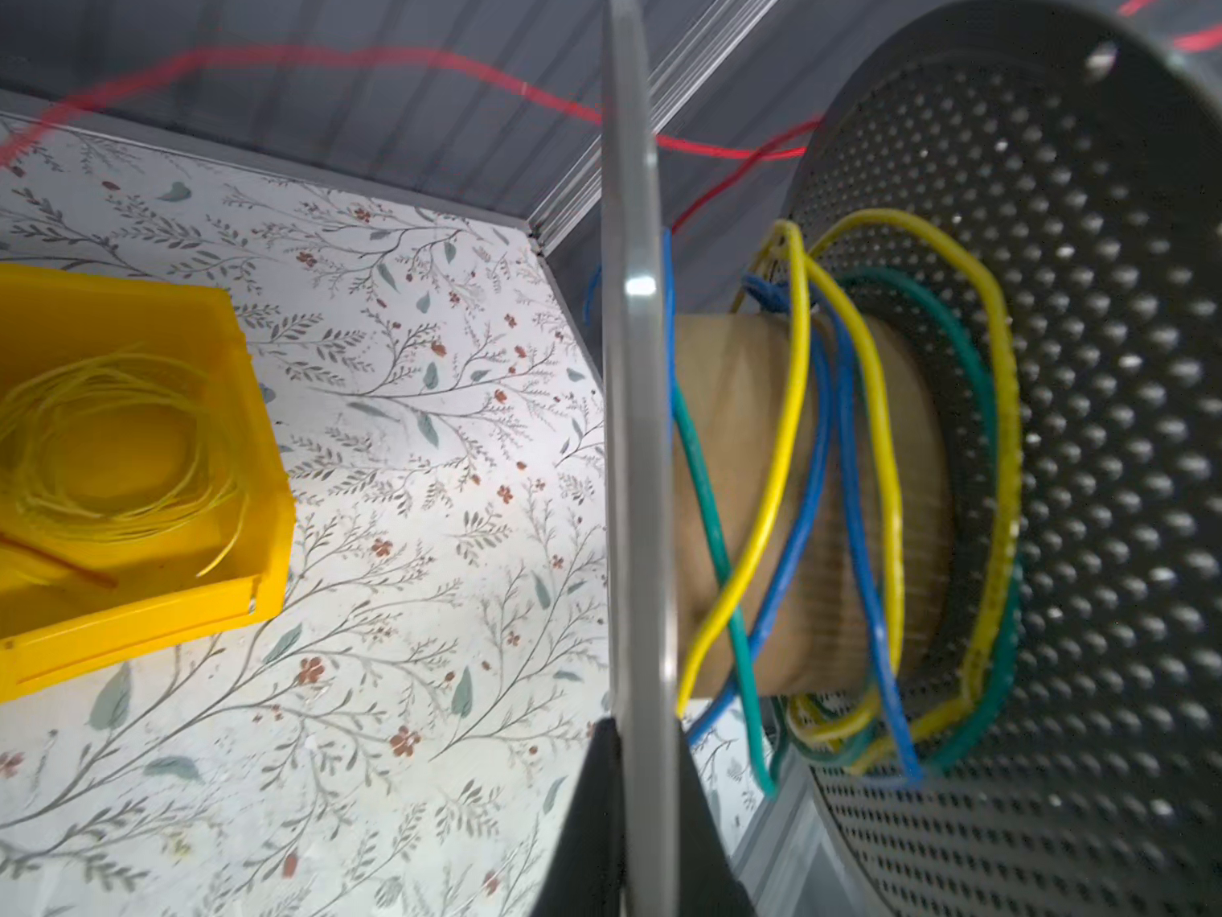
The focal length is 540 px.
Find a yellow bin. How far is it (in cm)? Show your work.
Pixel: (3, 323)
Edge pixels: (78, 274), (134, 656)
Size in the image = √((134 − 78)² + (656 − 274)²) = 386 px
Physical size ≈ 18.2 cm
Depth = focal length × physical size / size in the image = 540 × 18.2 / 386 = 25.5 cm
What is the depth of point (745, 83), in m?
0.618
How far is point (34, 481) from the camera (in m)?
0.268
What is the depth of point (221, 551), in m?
0.320
